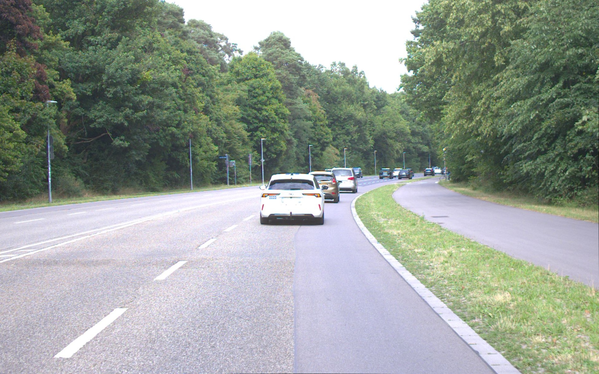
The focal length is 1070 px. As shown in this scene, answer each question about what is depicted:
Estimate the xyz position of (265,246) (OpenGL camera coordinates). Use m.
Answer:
(-0.62, -1.23, -20.78)

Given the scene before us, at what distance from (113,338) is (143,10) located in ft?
203

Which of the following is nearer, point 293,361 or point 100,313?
point 293,361

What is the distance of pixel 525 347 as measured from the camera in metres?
9.08

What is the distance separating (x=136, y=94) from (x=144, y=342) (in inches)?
2296

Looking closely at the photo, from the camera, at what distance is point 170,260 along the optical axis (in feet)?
57.6

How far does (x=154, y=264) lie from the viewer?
16837 millimetres

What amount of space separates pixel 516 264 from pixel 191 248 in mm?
6583

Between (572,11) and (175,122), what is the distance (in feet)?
135

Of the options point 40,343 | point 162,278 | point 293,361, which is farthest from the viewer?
point 162,278

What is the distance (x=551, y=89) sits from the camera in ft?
127

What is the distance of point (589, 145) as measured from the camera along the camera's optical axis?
36248 mm

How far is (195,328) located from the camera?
1013 cm

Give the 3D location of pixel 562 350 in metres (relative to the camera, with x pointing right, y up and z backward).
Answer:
(2.20, -1.38, -8.85)

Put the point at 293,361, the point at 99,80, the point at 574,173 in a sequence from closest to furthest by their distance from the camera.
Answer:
the point at 293,361 → the point at 574,173 → the point at 99,80

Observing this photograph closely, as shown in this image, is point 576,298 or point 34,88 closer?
point 576,298

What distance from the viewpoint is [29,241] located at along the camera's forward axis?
2231 centimetres

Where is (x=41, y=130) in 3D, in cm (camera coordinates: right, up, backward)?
(-1335, 273, -5585)

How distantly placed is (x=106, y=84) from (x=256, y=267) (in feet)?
175

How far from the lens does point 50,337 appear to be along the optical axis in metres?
9.54

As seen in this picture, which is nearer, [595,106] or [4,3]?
[595,106]

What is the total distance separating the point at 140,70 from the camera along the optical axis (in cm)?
6775

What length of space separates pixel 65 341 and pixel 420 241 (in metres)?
13.0
